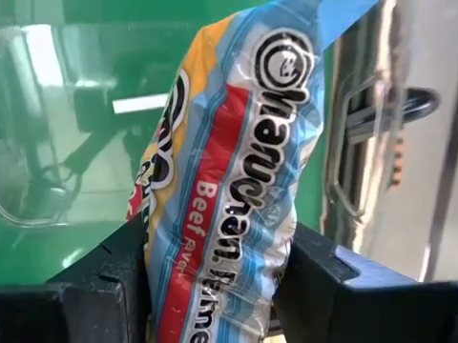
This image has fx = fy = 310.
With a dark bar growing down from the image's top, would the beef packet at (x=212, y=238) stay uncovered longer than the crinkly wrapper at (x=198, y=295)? no
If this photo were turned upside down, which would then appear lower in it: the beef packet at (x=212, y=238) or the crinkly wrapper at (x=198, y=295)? the beef packet
